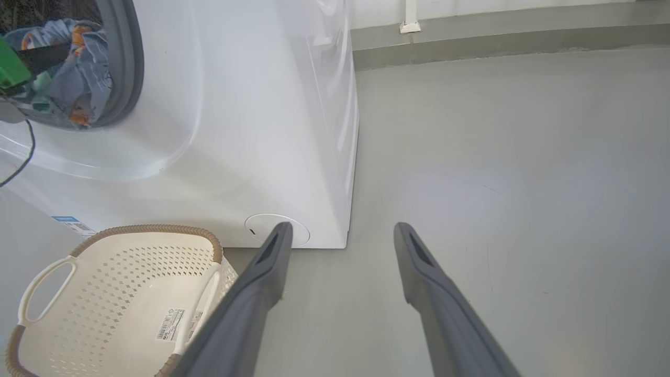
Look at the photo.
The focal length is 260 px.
Input: How far away from the viewer does the spot at [160, 335] sit? Use m.
Output: 0.413
Input: Depth estimate for the blue label sticker at [66, 219], please. Use m.
Output: 0.474
Input: Which is closer: the spot at [572, 258], the spot at [605, 317]?
Output: spot at [605, 317]
Input: Distance, the blue label sticker at [66, 219] to the spot at [392, 325]? Use m.
Output: 0.621
Input: What's the 3D distance the spot at [160, 335] to the spot at [144, 183]? Use m.
Output: 0.256
